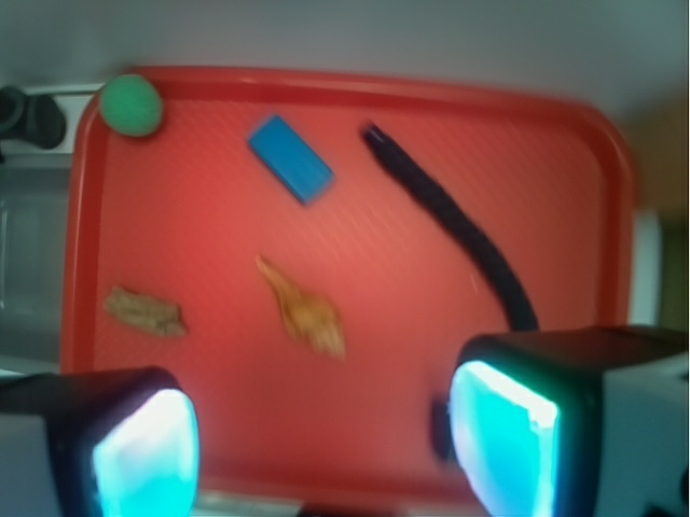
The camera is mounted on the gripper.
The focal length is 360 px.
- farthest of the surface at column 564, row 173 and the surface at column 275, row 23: surface at column 564, row 173
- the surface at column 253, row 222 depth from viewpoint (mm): 248
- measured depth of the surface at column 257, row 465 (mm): 251
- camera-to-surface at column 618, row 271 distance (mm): 242
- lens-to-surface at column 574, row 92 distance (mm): 227
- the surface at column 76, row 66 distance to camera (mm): 228
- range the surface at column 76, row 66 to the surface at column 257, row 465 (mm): 310
